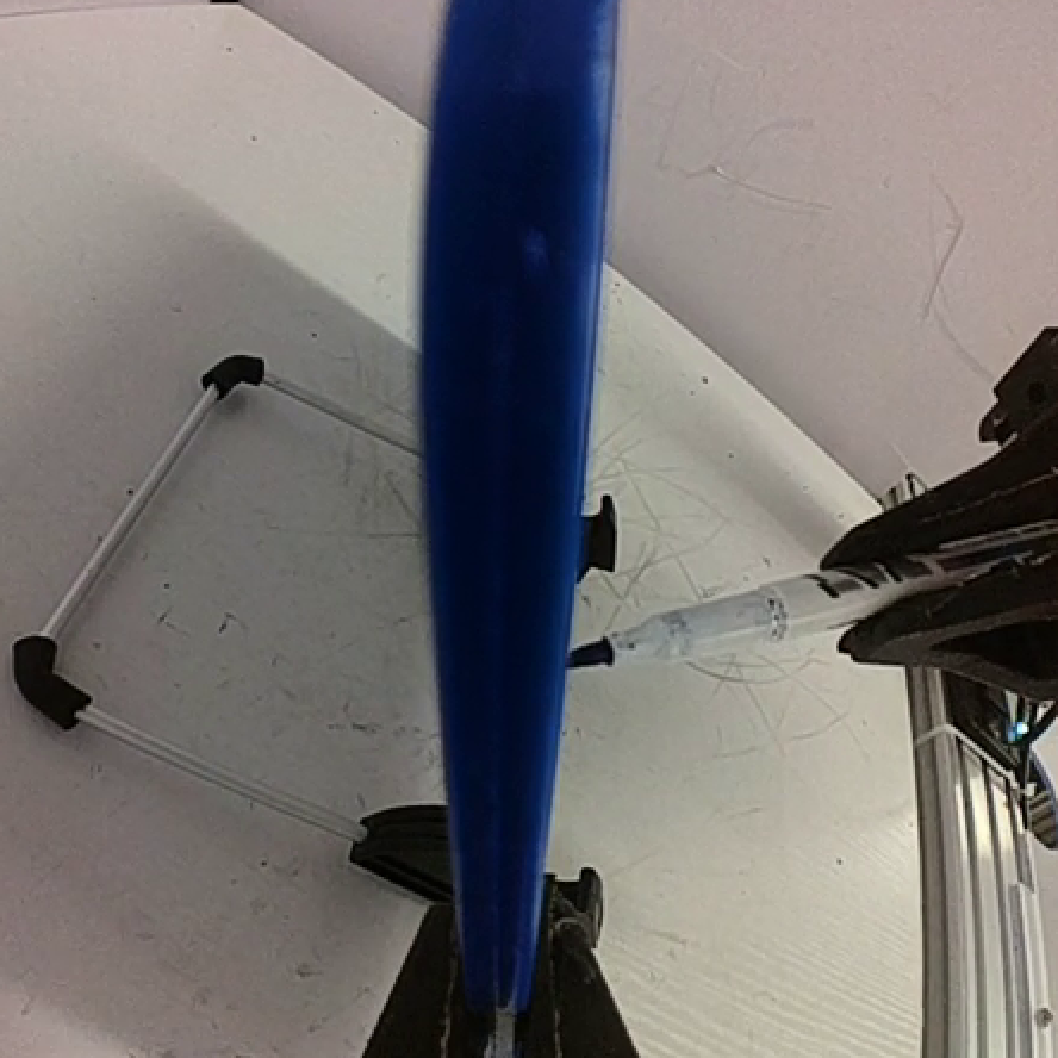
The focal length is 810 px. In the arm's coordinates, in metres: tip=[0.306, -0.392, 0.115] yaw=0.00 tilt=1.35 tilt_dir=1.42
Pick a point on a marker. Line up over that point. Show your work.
Marker: at (825, 601)
Where the gripper would land: (256, 1045)
Gap right in the image ≈ 0.037 m
Gap up in the image ≈ 0.046 m
Image right, in the arm's axes = (cos(yaw), sin(yaw)) = (cos(0.00), sin(0.00)) = (1.000, 0.000)
Image up, in the arm's axes = (-sin(yaw), cos(yaw)) = (0.000, 1.000)
Move = gap right × image right + gap up × image up = 0.037 × (1.000, 0.000) + 0.046 × (0.000, 1.000) = (0.037, 0.046) m
Target = tip + move = (0.306, -0.392) + (0.037, 0.046) = (0.343, -0.346) m
Length of the move = √(0.037² + 0.046²) = 0.059 m
Lined up already (within 0.02 m)? 0.059 ≥ 0.02, so no
